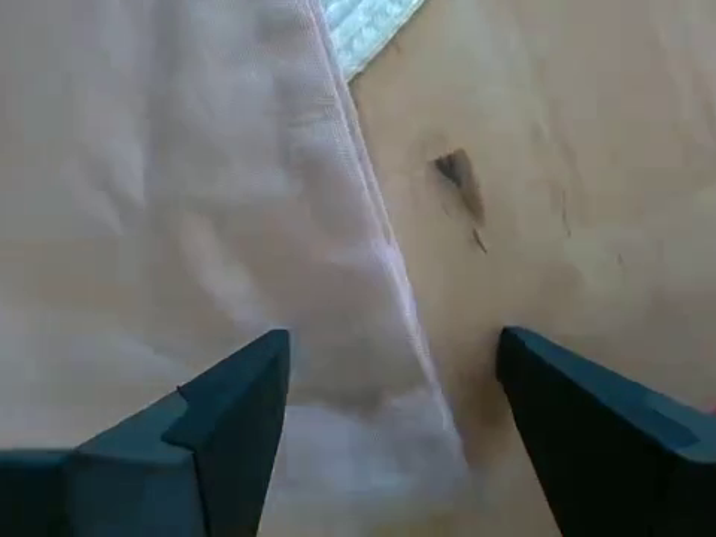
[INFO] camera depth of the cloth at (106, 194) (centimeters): 11.8
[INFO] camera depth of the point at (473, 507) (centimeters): 11.2
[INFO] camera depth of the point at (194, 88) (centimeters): 11.4
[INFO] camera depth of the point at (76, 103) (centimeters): 11.8
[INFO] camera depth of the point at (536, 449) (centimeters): 9.1
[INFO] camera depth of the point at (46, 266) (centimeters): 12.1
